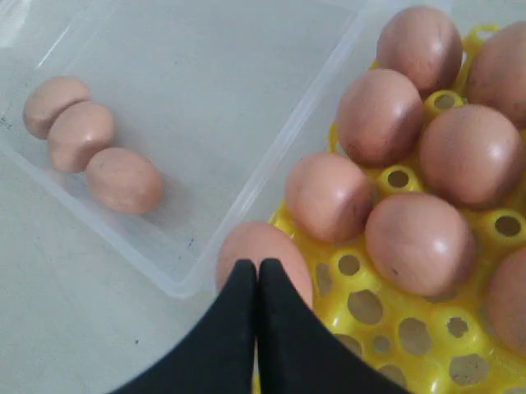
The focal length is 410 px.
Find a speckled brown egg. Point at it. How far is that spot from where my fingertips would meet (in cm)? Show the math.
Where the fingertips would meet: at (256, 294), depth ~ 12.0 cm
Speckled brown egg: at (61, 92), depth ~ 31.6 cm
Ahead = object depth - fingertip depth = 31.6 - 12.0 = 19.6 cm
Right of the fingertips ~ -14.9 cm
Down from the fingertips ~ -10.4 cm
Distance = sqrt(ahead**2 + right**2 + down**2) = sqrt(19.6**2 + (-14.9)**2 + (-10.4)**2) = 26.7 cm
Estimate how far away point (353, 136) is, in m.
0.206
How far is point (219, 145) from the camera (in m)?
0.295
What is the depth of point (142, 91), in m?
0.340
